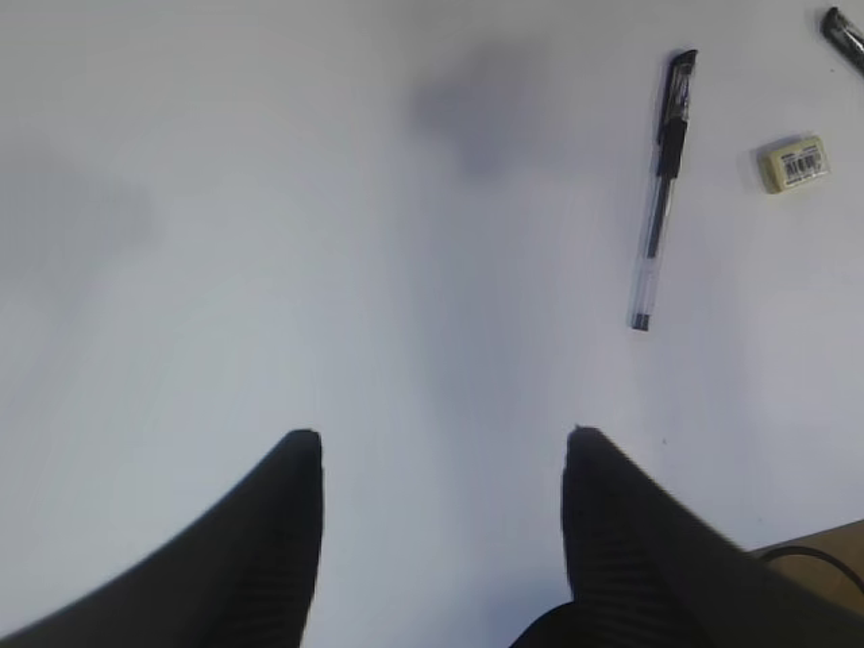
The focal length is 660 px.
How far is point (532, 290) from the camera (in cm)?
35.3
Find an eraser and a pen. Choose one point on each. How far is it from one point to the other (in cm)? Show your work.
Eraser: pixel (799, 162), depth ≈ 36.3 cm
Pen: pixel (677, 100), depth ≈ 35.4 cm
Gap in the image plane ≈ 7.6 cm
Depth gap = 36.3 − 35.4 = 0.9 cm
Total distance = √(gap in the image plane² + depth gap²) = √(7.6² + 0.9²) = 7.7 cm
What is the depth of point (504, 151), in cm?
34.8
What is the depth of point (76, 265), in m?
0.318
